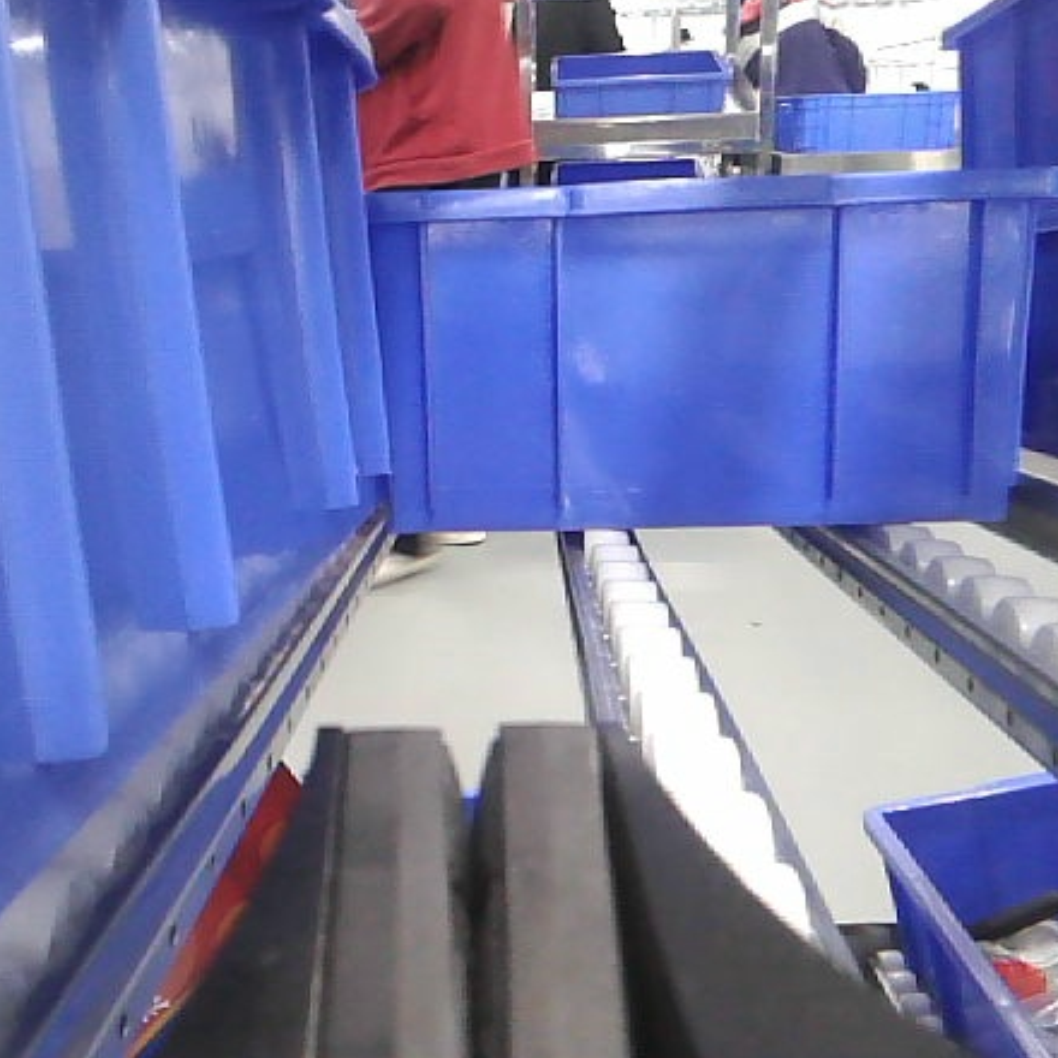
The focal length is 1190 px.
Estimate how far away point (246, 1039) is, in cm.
7.2
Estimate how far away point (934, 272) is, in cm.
58.1
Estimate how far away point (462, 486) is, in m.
0.622
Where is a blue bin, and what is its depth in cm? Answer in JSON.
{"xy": [751, 352], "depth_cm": 60.9}
